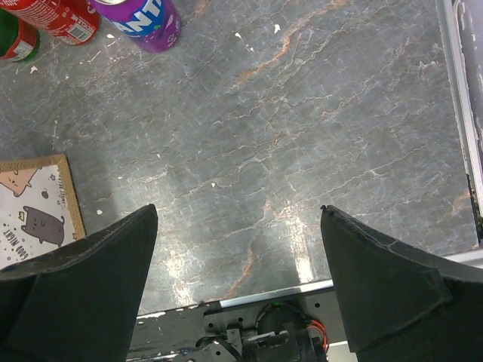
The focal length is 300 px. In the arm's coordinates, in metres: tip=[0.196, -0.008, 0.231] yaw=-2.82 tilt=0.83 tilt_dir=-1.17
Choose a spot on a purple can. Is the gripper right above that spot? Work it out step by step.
Purple can: at (149, 22)
Going straight down, the gripper lands at: (253, 184)
Error right in the picture ≈ -0.099 m
Error up in the picture ≈ 0.165 m
Picture right, in the arm's axes = (cos(yaw), sin(yaw)) = (cos(-2.82), sin(-2.82)) = (-0.949, -0.316)
Picture up, in the arm's axes = (-sin(yaw), cos(yaw)) = (0.316, -0.949)
Move = error right * picture right + error up * picture up = -0.099 * (-0.949, -0.316) + 0.165 * (0.316, -0.949) = (0.146, -0.125) m
Target = tip + move = (0.196, -0.008) + (0.146, -0.125) = (0.342, -0.133) m
Distance to move = sqrt(0.146^2 + (-0.125)^2) = 0.192 m
Lined up (within 0.02 m)? 0.192 >= 0.02, so no
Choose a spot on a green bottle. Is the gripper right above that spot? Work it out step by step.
Green bottle: at (19, 37)
Going straight down, the gripper lands at: (253, 184)
Error right in the picture ≈ -0.270 m
Error up in the picture ≈ 0.172 m
Picture right, in the arm's axes = (cos(yaw), sin(yaw)) = (cos(-2.82), sin(-2.82)) = (-0.949, -0.316)
Picture up, in the arm's axes = (-sin(yaw), cos(yaw)) = (0.316, -0.949)
Move = error right * picture right + error up * picture up = -0.270 * (-0.949, -0.316) + 0.172 * (0.316, -0.949) = (0.311, -0.078) m
Target = tip + move = (0.196, -0.008) + (0.311, -0.078) = (0.507, -0.086) m
Distance to move = sqrt(0.311^2 + (-0.078)^2) = 0.321 m
Lined up (within 0.02 m)? 0.321 >= 0.02, so no
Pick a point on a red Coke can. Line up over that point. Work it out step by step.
Red Coke can: at (71, 20)
Going straight down, the gripper lands at: (253, 184)
Error right in the picture ≈ -0.197 m
Error up in the picture ≈ 0.181 m
Picture right, in the arm's axes = (cos(yaw), sin(yaw)) = (cos(-2.82), sin(-2.82)) = (-0.949, -0.316)
Picture up, in the arm's axes = (-sin(yaw), cos(yaw)) = (0.316, -0.949)
Move = error right * picture right + error up * picture up = -0.197 * (-0.949, -0.316) + 0.181 * (0.316, -0.949) = (0.244, -0.110) m
Target = tip + move = (0.196, -0.008) + (0.244, -0.110) = (0.440, -0.118) m
Distance to move = sqrt(0.244^2 + (-0.110)^2) = 0.268 m
Lined up already (within 0.02 m)? 0.268 >= 0.02, so no
